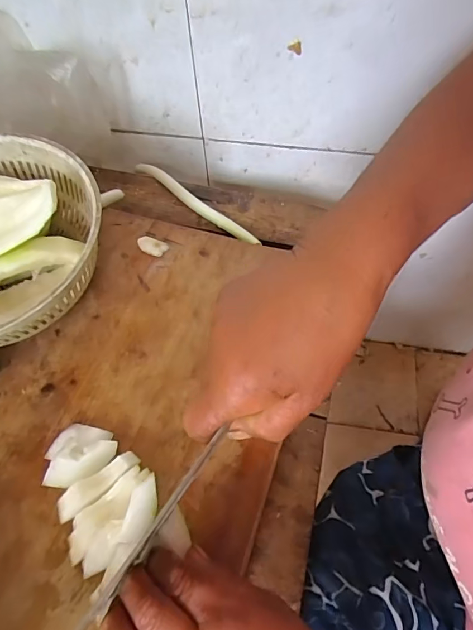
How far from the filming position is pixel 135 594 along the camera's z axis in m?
0.245

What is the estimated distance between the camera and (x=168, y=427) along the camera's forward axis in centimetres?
34.8

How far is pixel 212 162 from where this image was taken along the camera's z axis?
0.532 m

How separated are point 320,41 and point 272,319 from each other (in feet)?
1.046

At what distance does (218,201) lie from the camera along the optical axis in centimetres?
49.2

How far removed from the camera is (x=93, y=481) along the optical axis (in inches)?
12.14

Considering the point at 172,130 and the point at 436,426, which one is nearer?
the point at 436,426

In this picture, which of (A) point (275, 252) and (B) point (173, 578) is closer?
(B) point (173, 578)

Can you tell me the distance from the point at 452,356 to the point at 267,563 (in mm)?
651

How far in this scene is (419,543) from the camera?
321 millimetres

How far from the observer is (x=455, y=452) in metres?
0.241

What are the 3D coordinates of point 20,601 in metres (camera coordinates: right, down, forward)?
(-0.142, 0.188, 0.294)

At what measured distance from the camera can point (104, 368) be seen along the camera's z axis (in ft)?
1.229

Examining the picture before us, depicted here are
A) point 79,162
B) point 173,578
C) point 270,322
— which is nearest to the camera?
point 270,322

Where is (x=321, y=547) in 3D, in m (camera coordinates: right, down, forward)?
(0.065, 0.175, 0.329)

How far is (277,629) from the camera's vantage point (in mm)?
233

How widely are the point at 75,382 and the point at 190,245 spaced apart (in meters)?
0.172

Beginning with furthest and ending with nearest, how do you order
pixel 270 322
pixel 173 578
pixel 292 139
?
pixel 292 139 → pixel 173 578 → pixel 270 322

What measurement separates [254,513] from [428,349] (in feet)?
2.050

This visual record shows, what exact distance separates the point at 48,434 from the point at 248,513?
168mm

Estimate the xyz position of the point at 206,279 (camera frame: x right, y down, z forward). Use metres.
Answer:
(-0.029, -0.036, 0.417)

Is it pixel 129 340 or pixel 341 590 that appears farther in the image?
pixel 129 340

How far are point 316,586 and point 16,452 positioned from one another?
24.9 cm
